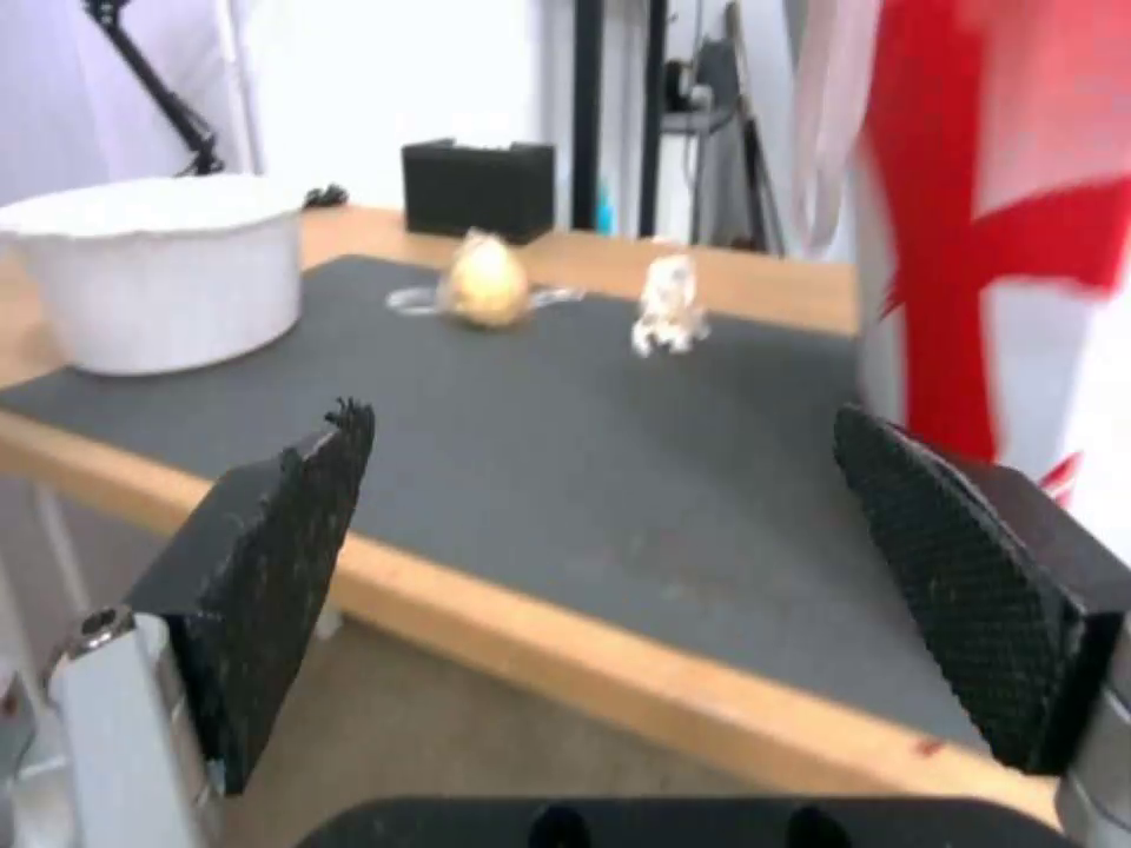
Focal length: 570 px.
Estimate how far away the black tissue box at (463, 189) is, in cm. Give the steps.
Real size ≈ 22.1 cm
Edge pixels: (404, 186), (552, 195)
Apparent size = √((552 - 404)² + (195 - 186)²) = 148 px
Depth = focal length × real size / apparent size = 570 × 22.1 / 148 = 85.1 cm
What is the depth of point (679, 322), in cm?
52.6
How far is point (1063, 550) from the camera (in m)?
0.080
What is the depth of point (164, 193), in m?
0.589
